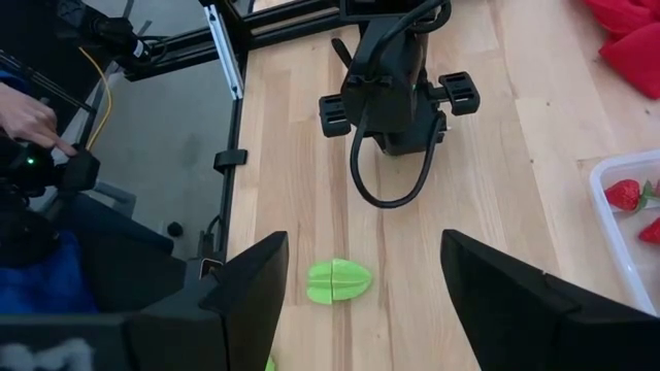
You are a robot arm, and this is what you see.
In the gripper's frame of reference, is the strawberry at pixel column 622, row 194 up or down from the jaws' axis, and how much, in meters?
0.072 meters down

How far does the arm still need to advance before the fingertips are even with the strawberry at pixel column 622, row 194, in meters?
0.226 meters

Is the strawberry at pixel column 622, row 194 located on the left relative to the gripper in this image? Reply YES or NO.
NO

